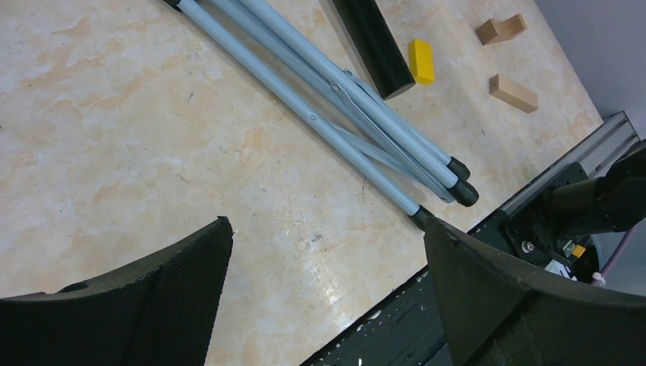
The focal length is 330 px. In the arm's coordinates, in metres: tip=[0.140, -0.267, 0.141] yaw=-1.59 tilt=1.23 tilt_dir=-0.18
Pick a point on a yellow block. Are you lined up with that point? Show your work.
Yellow block: pixel (420, 51)
Where the gripper would land if lowered vertically: (261, 254)
Gap right in the image ≈ 0.165 m
Gap up in the image ≈ 0.236 m
Image right, in the arm's axes = (cos(yaw), sin(yaw)) = (cos(-1.59), sin(-1.59)) = (-0.019, -1.000)
Image up, in the arm's axes = (-sin(yaw), cos(yaw)) = (1.000, -0.019)
Move = gap right × image right + gap up × image up = 0.165 × (-0.019, -1.000) + 0.236 × (1.000, -0.019) = (0.233, -0.169) m
Target = tip + move = (0.140, -0.267) + (0.233, -0.169) = (0.373, -0.436) m
Distance to move = √(0.233² + (-0.169)²) = 0.288 m
Lined up (within 0.02 m)? 0.288 ≥ 0.02, so no
